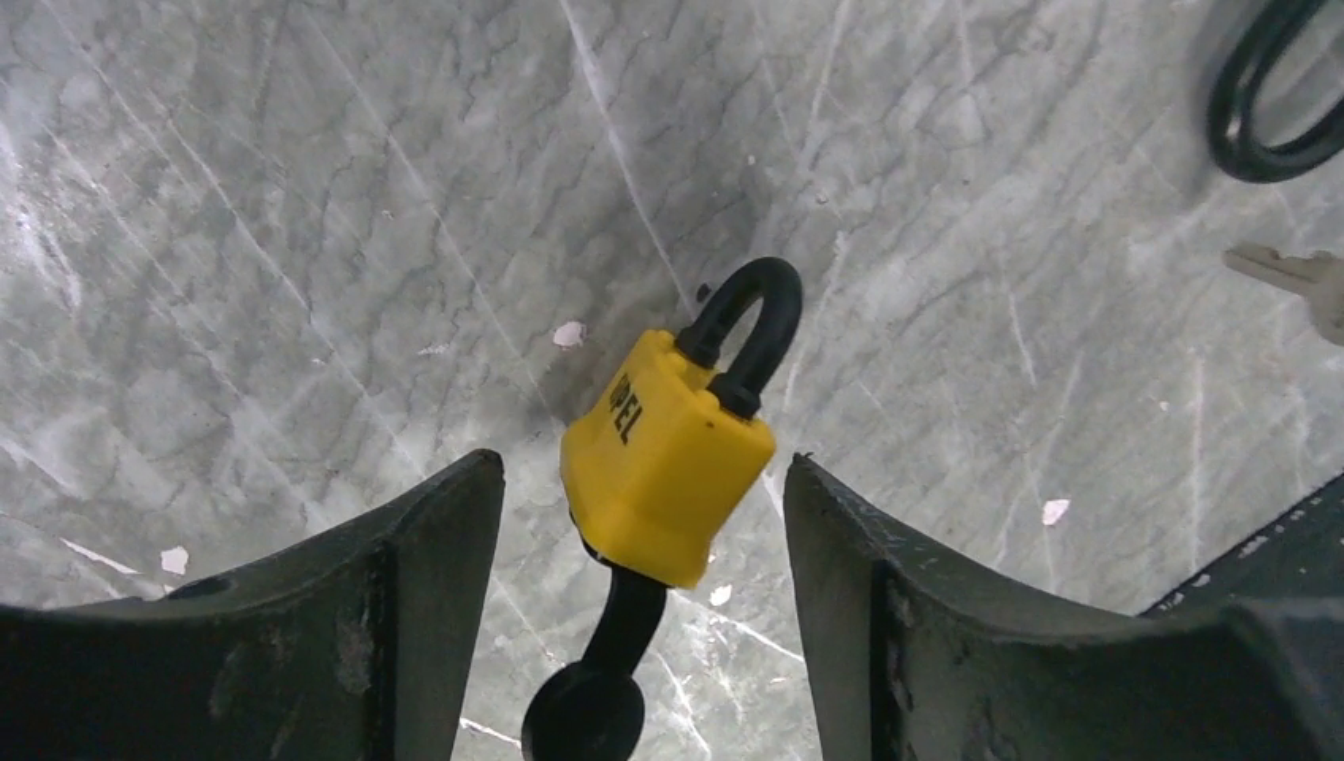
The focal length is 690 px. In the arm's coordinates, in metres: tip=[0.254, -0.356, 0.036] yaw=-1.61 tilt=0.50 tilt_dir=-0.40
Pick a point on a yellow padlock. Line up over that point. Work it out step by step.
Yellow padlock: pixel (668, 458)
Where the gripper would land: (642, 464)
Error right in the image ≈ 0.001 m
Error up in the image ≈ 0.015 m
Image right, in the arm's axes = (cos(yaw), sin(yaw)) = (cos(-1.61), sin(-1.61)) = (-0.039, -0.999)
Image up, in the arm's axes = (-sin(yaw), cos(yaw)) = (0.999, -0.039)
Move = error right × image right + error up × image up = 0.001 × (-0.039, -0.999) + 0.015 × (0.999, -0.039) = (0.015, -0.002) m
New position = tip + move = (0.254, -0.356) + (0.015, -0.002) = (0.269, -0.358) m
Length of the move = √(0.015² + (-0.002)²) = 0.015 m
Already lined up (within 0.02 m)? 0.015 < 0.02, so yes
